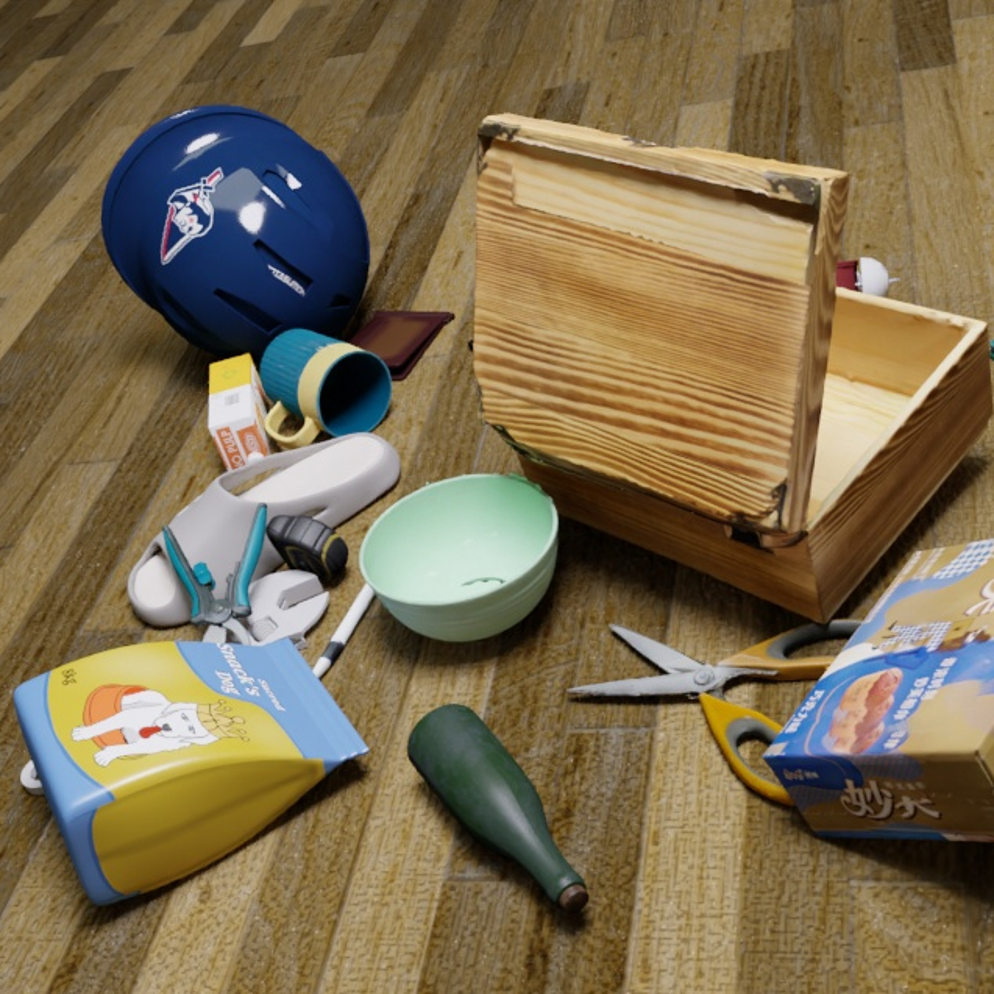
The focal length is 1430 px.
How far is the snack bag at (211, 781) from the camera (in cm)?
99.9
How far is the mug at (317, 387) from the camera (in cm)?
133.4
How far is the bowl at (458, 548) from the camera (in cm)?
107.6
